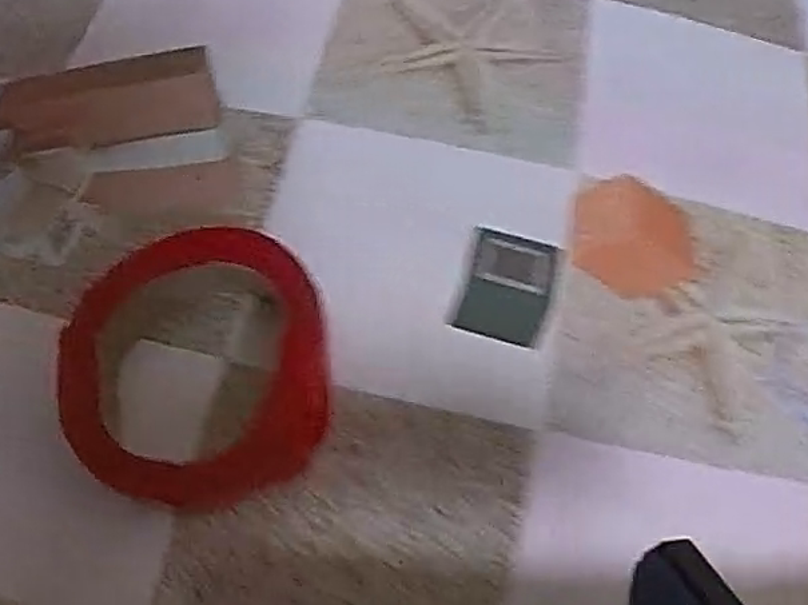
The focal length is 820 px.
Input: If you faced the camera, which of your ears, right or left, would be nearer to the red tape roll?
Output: right
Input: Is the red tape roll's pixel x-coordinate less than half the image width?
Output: yes
